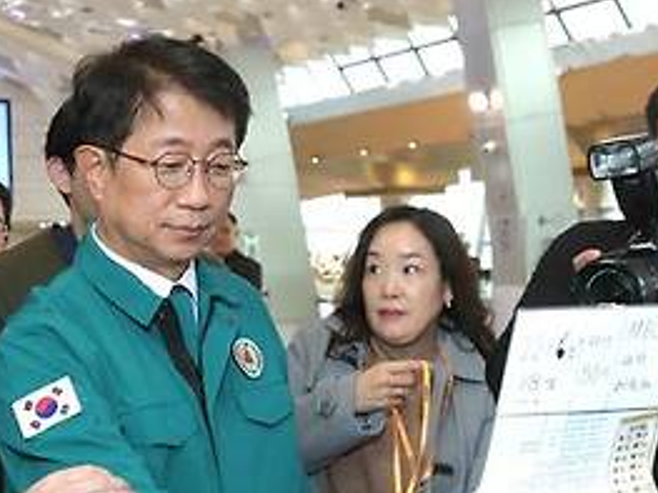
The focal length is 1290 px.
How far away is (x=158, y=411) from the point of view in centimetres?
146

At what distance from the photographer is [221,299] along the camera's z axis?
167 cm

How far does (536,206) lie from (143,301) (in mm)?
16536

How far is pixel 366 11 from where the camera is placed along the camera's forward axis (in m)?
22.7

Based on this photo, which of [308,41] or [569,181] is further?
[308,41]

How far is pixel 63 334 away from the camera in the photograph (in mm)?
1440

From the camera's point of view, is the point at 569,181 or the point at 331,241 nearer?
the point at 569,181

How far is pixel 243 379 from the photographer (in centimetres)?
160

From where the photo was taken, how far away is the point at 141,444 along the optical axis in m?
1.45

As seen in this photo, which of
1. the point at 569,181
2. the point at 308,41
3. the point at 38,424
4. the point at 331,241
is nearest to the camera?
the point at 38,424

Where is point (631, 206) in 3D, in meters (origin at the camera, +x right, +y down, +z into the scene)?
(0.39, -0.05, 1.74)

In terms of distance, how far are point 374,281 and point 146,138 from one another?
121 centimetres

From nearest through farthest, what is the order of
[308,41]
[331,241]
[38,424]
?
[38,424] < [308,41] < [331,241]

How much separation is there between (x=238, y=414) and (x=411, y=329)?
1070mm

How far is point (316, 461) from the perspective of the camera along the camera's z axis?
2.40 m

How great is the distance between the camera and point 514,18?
712 inches

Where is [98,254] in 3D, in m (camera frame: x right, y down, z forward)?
(-0.28, 0.01, 1.56)

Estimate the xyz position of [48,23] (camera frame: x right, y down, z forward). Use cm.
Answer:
(-577, -459, 2624)

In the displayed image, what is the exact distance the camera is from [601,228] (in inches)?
86.0

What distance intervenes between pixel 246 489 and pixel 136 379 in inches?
8.1

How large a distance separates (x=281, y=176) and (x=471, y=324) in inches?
833

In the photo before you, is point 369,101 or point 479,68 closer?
point 479,68

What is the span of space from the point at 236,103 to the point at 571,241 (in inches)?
32.5
